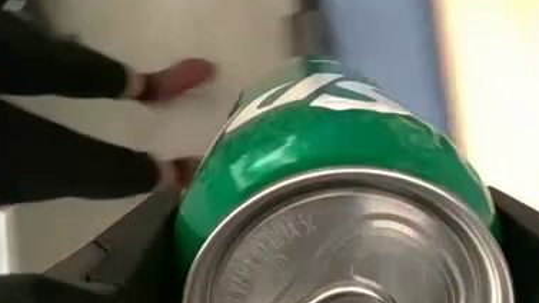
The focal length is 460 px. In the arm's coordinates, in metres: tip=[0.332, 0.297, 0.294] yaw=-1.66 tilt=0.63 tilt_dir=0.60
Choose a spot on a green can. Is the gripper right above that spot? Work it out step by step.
Green can: at (315, 120)
Spot straight below the gripper: (336, 209)
Offset right in the picture: about 0.010 m, after correcting for the viewing angle (in raw pixels, the point is left of the landing spot)
Offset up in the picture: about 0.016 m
Picture right, in the arm's axes = (cos(yaw), sin(yaw)) = (cos(-1.66), sin(-1.66)) = (-0.089, -0.996)
Picture up, in the arm's axes = (-sin(yaw), cos(yaw)) = (0.996, -0.089)
Move = offset right * picture right + offset up * picture up = 0.010 * (-0.089, -0.996) + 0.016 * (0.996, -0.089) = (0.015, -0.011) m
Goal = tip + move = (0.332, 0.297) + (0.015, -0.011) = (0.347, 0.286) m
Distance to move = sqrt(0.015^2 + (-0.011)^2) = 0.019 m
Lined up (within 0.02 m)? 0.019 < 0.02, so yes
